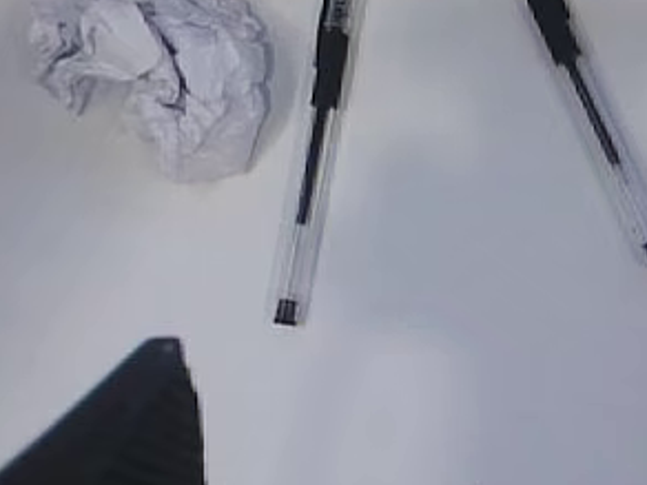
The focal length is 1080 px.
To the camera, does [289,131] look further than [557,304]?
Yes

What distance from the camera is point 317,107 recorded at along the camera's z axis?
41.1cm

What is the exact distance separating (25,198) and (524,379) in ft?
0.692

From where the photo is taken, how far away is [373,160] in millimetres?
406

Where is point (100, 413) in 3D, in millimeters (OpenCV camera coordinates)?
(-20, 15, 103)

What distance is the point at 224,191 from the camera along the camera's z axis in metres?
0.422

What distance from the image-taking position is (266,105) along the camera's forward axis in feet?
1.370

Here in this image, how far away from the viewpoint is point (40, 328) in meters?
0.432

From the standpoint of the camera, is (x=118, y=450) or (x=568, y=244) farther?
(x=568, y=244)

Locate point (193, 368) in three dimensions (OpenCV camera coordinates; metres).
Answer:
(-0.046, 0.045, 0.409)

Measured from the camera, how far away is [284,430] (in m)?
0.393

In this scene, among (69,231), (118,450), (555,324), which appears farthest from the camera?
(69,231)

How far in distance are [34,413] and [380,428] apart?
13.2 cm

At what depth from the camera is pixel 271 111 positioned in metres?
0.423

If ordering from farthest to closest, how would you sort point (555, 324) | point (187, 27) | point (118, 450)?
point (187, 27), point (555, 324), point (118, 450)

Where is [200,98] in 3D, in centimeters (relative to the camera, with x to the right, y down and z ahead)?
(-4.5, -5.2, 39.9)

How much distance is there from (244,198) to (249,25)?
2.66 inches

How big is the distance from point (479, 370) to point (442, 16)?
0.136 meters

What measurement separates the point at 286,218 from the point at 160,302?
56mm

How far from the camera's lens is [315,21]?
0.426 metres

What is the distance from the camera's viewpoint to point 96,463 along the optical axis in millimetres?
94

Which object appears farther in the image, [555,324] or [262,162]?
[262,162]

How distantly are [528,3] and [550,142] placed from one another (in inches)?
2.13
